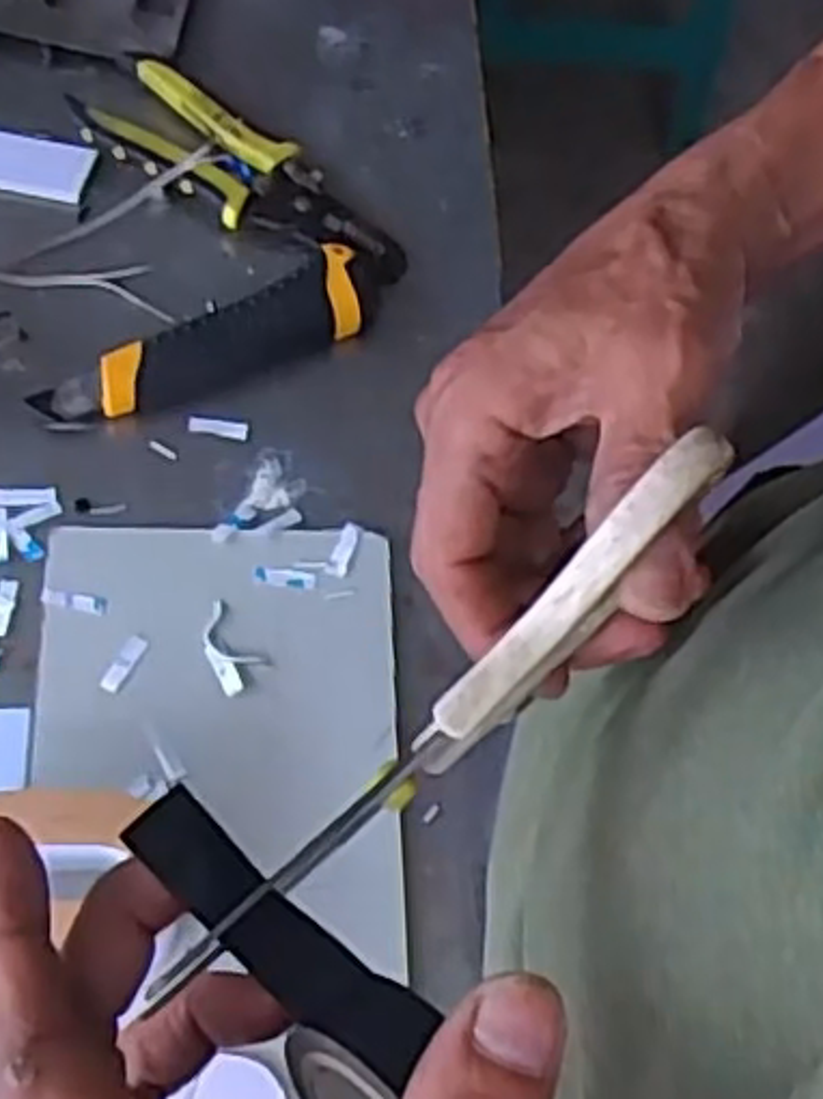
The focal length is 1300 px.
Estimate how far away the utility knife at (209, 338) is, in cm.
57.7
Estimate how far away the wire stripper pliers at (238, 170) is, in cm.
61.7
